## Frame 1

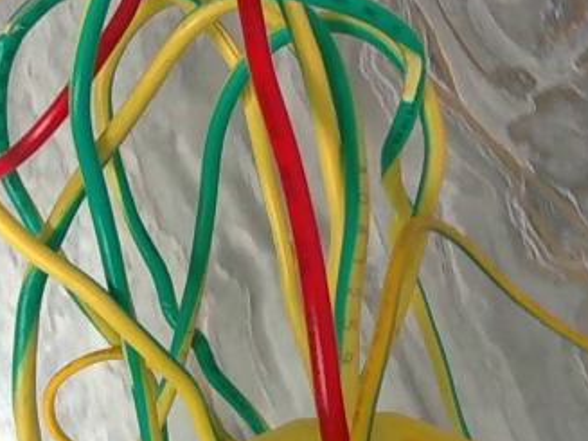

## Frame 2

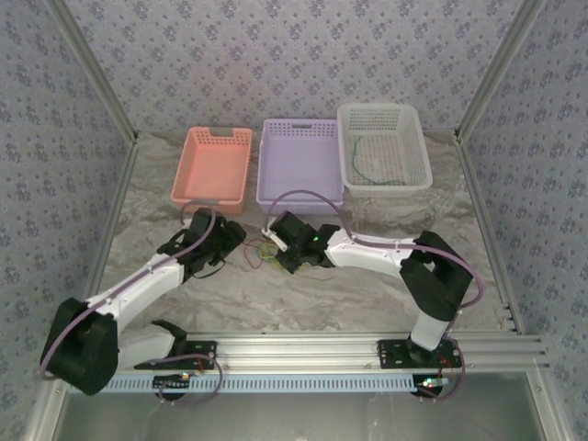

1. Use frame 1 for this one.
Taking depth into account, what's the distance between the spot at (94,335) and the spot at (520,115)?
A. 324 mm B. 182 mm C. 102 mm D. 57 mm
C
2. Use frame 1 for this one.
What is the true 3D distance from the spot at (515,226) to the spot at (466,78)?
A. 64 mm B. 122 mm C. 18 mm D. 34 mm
D
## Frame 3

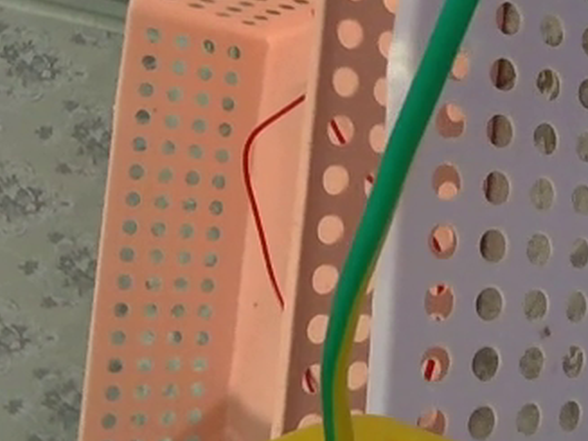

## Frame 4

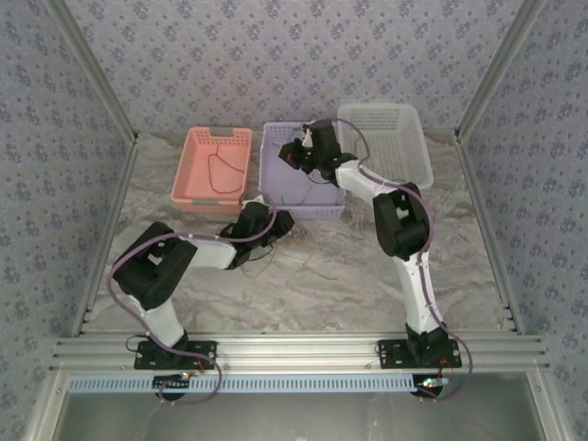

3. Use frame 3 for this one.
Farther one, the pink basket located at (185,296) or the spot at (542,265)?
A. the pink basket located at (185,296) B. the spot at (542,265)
A
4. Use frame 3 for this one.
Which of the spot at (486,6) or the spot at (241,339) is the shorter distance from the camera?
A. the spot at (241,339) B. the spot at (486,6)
B
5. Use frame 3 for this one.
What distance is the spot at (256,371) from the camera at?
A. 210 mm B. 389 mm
B
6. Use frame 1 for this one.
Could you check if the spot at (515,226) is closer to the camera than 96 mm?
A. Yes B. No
B
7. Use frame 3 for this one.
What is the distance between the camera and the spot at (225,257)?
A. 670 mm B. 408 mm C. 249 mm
B
